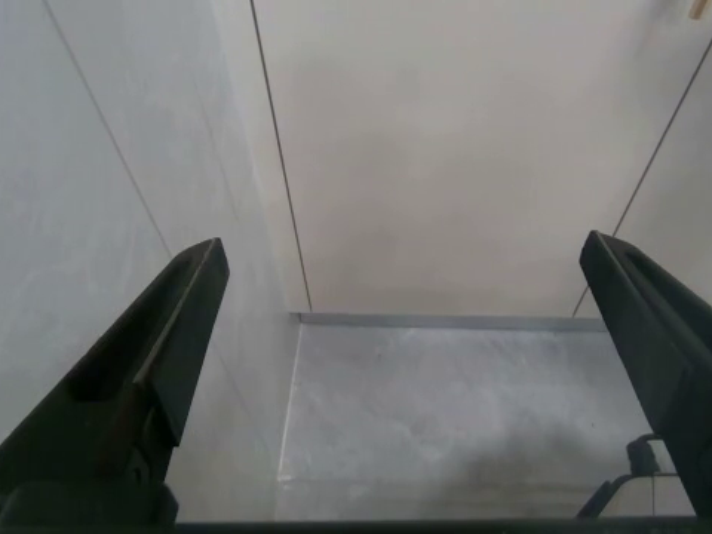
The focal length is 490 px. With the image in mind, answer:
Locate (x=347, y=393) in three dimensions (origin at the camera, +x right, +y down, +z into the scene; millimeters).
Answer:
(-13, 199, 758)

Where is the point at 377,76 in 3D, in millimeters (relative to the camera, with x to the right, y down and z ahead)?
(20, -174, 443)

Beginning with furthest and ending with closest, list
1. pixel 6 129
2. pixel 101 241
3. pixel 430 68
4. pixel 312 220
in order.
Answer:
pixel 312 220 > pixel 430 68 > pixel 101 241 > pixel 6 129

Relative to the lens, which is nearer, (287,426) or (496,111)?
(496,111)

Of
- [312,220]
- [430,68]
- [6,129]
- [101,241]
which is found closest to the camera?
[6,129]

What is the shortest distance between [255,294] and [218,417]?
14.6cm

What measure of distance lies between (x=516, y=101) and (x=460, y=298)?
0.313 meters

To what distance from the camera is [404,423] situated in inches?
28.61

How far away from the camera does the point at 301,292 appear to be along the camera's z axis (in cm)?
69.7

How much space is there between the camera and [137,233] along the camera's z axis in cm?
28.9

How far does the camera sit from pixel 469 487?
0.666 meters

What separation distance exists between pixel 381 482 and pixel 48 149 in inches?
23.89

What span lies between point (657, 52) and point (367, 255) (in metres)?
0.374

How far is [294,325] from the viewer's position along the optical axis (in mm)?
768

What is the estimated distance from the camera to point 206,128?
1.251 ft

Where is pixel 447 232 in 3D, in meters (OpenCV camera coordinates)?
(0.112, -0.043, 0.594)

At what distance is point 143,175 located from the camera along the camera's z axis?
0.962 ft

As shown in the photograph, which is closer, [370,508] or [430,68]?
[430,68]

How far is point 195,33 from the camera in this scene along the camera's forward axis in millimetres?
354

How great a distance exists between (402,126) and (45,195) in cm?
34.3

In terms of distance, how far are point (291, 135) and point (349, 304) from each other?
299 mm

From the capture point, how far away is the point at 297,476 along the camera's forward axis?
2.243ft

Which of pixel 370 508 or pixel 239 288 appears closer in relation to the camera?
pixel 239 288
